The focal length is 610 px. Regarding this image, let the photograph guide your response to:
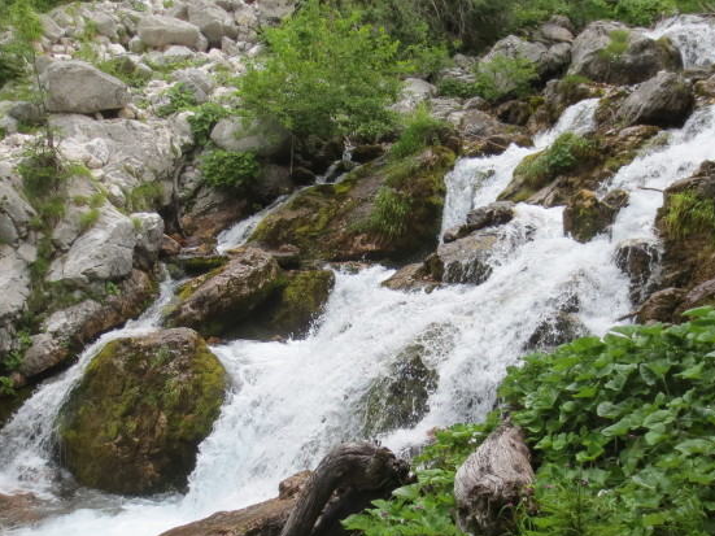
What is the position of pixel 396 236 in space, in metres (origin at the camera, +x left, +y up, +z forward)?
(-0.83, 0.63, 12.87)

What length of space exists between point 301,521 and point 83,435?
5.77 m

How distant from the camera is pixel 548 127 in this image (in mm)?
14667

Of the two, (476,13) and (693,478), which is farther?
(476,13)

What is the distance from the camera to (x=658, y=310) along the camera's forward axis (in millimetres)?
7337

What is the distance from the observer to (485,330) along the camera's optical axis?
27.2 feet

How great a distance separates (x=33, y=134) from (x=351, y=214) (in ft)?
21.8

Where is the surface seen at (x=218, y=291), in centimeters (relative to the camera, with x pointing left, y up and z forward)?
(246, -44, 1098)

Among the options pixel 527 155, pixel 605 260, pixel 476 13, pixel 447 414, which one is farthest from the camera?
pixel 476 13

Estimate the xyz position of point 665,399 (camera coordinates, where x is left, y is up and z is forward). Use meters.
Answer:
(-1.67, -0.71, 3.25)

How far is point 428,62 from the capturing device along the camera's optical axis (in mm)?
18413

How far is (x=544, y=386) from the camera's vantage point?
3806 mm

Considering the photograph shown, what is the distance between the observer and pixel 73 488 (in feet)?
28.2

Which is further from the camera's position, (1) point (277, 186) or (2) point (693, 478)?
(1) point (277, 186)

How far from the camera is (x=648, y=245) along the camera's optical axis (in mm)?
8599

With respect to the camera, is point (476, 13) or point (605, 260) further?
point (476, 13)

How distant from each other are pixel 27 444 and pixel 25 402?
2.42ft

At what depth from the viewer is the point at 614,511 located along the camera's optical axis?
272 centimetres

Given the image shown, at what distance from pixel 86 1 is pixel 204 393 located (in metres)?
17.2

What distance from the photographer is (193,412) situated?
29.2 ft

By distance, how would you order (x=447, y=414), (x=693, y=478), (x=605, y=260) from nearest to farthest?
(x=693, y=478), (x=447, y=414), (x=605, y=260)

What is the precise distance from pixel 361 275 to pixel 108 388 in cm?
498

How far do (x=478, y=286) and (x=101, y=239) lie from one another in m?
6.82
